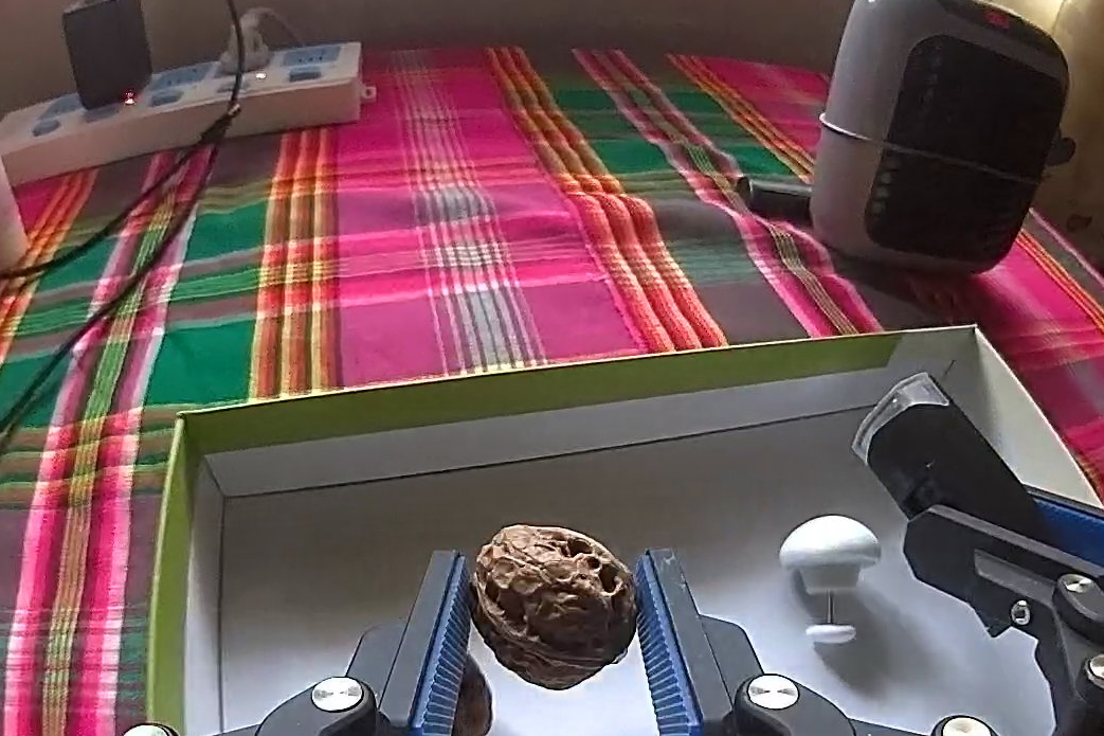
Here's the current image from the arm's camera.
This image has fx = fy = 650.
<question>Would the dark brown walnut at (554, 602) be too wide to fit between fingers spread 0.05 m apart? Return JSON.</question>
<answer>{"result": false}</answer>
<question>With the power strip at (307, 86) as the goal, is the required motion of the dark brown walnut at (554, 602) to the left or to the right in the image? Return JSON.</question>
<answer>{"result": "left"}</answer>
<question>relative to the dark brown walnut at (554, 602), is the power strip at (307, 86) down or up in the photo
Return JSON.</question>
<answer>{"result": "up"}</answer>
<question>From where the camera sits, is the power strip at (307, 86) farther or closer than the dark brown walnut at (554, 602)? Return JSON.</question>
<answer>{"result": "farther"}</answer>
